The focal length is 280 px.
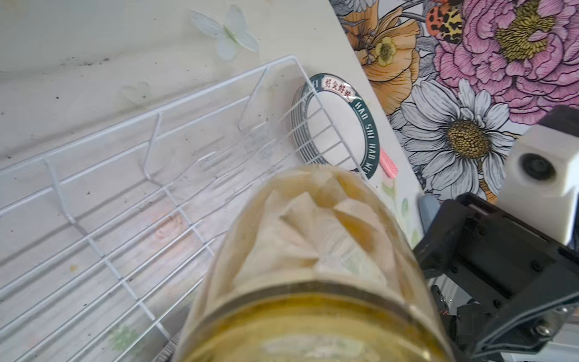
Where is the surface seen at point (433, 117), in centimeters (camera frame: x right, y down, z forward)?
(36.7, -15.0, 68.5)

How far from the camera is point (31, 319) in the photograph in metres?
0.263

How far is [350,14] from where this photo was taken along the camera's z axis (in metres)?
0.729

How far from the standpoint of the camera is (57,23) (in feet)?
1.116

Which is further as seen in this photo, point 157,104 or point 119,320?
point 157,104

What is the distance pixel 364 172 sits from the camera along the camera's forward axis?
1.710ft

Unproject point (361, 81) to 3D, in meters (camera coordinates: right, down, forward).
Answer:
(0.178, -0.226, 0.674)

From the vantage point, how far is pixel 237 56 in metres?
0.474

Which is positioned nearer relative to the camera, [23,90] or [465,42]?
[23,90]

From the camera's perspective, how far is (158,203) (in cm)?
34.6

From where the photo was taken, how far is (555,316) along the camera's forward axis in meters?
0.166

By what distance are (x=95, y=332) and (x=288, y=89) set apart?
420 millimetres

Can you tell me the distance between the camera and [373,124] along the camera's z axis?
568 millimetres

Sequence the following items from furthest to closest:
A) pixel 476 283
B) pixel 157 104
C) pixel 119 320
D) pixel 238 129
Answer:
1. pixel 238 129
2. pixel 157 104
3. pixel 119 320
4. pixel 476 283

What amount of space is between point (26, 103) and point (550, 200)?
1.501 feet

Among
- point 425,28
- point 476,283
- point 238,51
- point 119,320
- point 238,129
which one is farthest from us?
point 425,28

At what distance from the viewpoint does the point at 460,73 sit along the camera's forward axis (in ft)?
2.000

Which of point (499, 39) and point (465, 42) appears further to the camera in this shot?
point (465, 42)

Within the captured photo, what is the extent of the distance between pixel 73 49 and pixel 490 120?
2.447 ft

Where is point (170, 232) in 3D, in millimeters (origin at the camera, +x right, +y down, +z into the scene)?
(-137, 57, 343)

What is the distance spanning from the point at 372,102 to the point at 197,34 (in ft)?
1.360

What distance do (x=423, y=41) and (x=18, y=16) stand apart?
687 mm

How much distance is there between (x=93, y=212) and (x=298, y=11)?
516 millimetres
